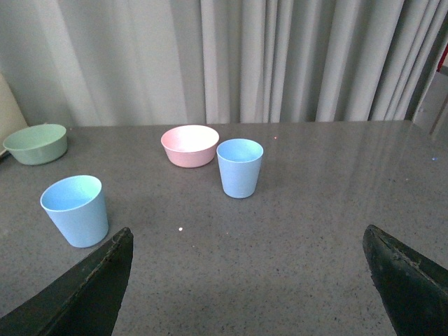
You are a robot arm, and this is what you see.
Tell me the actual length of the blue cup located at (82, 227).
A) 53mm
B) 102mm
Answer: B
